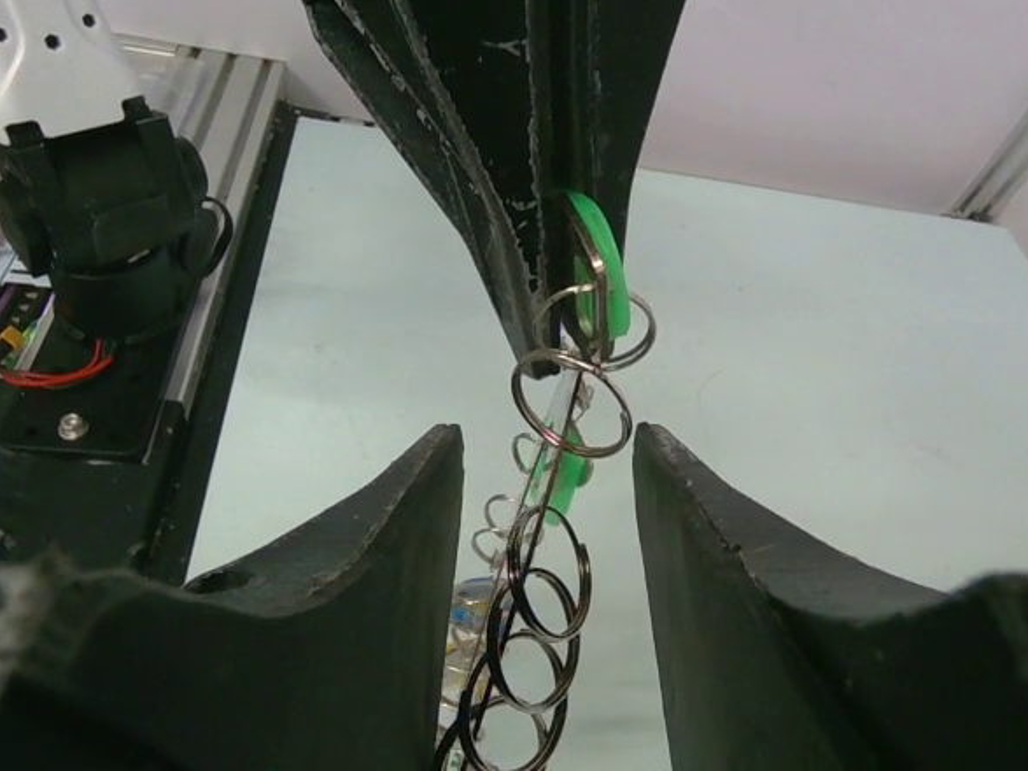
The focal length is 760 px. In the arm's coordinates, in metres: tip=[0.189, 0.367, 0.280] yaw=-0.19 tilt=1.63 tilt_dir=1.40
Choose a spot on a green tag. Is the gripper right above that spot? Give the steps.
Green tag: at (592, 225)
Where the gripper would land: (548, 440)
Error right in the image ~ -0.007 m (measured in the arm's xy plane; from this camera angle, the point appears right of the landing spot)
Error up in the image ~ -0.005 m (measured in the arm's xy plane; from this camera angle, the point appears above the landing spot)
Image right, in the arm's axes = (cos(yaw), sin(yaw)) = (cos(-0.19), sin(-0.19)) = (0.982, -0.189)
Image up, in the arm's axes = (-sin(yaw), cos(yaw)) = (0.189, 0.982)
Move = error right * image right + error up * image up = -0.007 * (0.982, -0.189) + (-0.005) * (0.189, 0.982) = (-0.008, -0.004) m
Target = tip + move = (0.189, 0.367) + (-0.008, -0.004) = (0.181, 0.363) m
Distance to move = sqrt((-0.008)**2 + (-0.004)**2) = 0.009 m
Lined up (within 0.02 m)? 0.009 < 0.02, so yes
